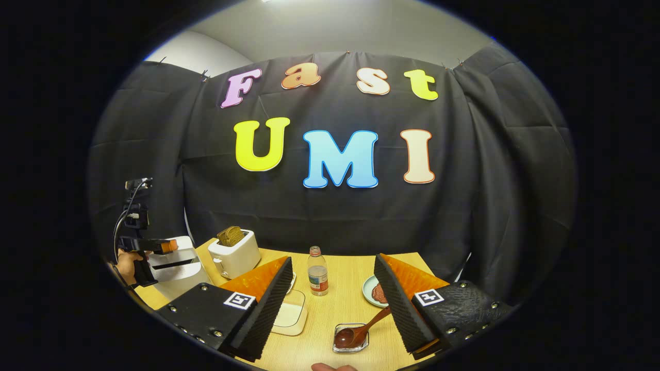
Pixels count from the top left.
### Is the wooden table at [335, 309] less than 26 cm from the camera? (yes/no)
no

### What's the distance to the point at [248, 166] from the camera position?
78.6 cm

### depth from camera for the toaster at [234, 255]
46.3 cm

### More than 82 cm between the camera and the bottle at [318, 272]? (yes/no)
no

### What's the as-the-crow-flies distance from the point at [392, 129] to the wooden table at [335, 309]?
89.7 cm

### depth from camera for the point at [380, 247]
78.5 cm

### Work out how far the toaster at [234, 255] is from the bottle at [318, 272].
30.1 cm

